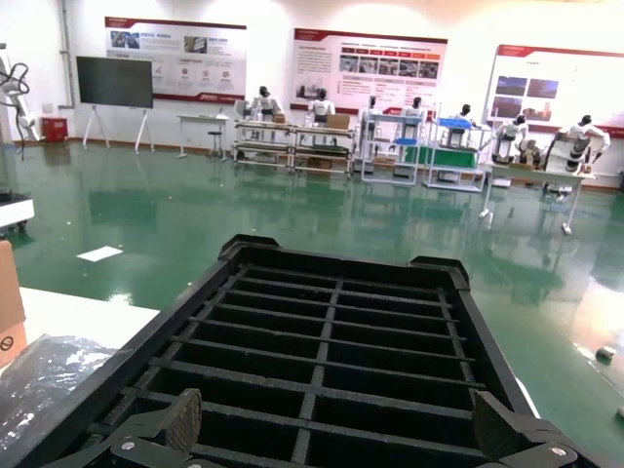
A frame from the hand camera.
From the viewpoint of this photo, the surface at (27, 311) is 64 cm away.
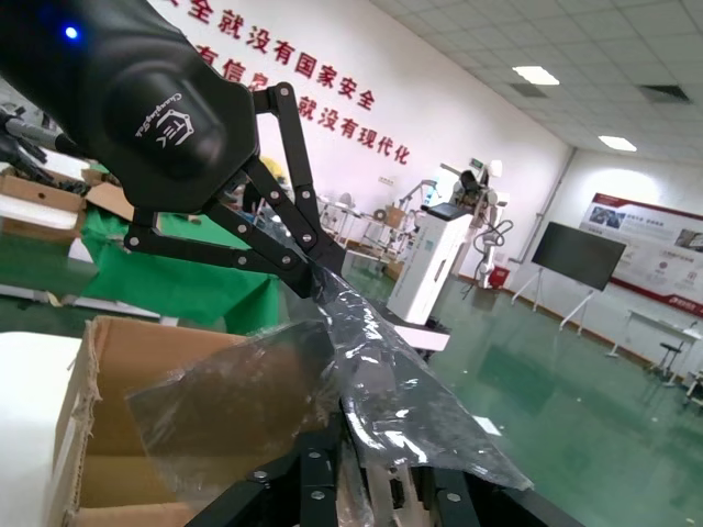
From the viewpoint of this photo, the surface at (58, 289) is 226 cm away.
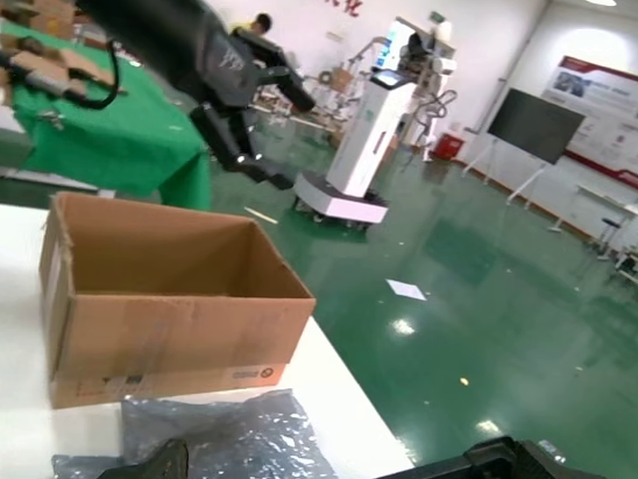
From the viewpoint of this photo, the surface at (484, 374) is 247 cm away.
